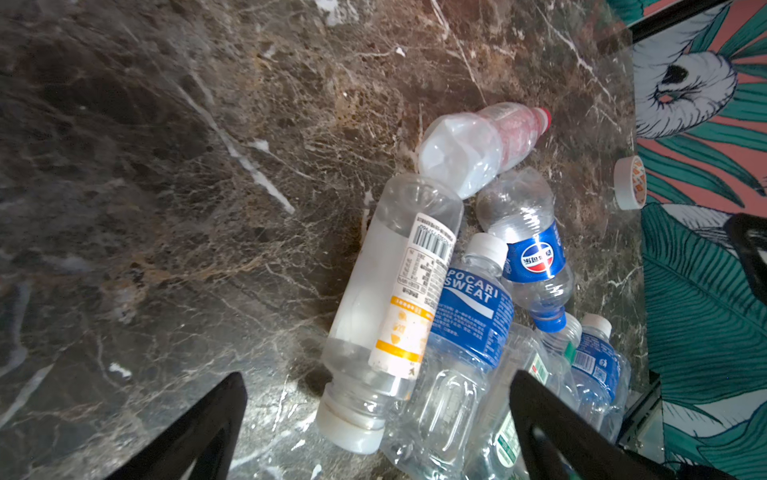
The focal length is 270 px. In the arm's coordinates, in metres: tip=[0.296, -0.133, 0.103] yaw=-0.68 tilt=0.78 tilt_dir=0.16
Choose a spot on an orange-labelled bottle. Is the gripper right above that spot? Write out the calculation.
Orange-labelled bottle: pixel (394, 311)
Where the gripper would land: (294, 329)
Error right in the picture ≈ 0.037 m
Error up in the picture ≈ 0.015 m
Picture right, in the arm's axes = (cos(yaw), sin(yaw)) = (cos(-0.68), sin(-0.68)) = (0.778, -0.629)
Picture up, in the arm's axes = (-sin(yaw), cos(yaw)) = (0.629, 0.778)
Move = error right × picture right + error up × picture up = 0.037 × (0.778, -0.629) + 0.015 × (0.629, 0.778) = (0.038, -0.012) m
Target = tip + move = (0.296, -0.133) + (0.038, -0.012) = (0.334, -0.145) m
Length of the move = √(0.038² + (-0.012)²) = 0.040 m
Lined up (within 0.02 m)? 0.040 ≥ 0.02, so no
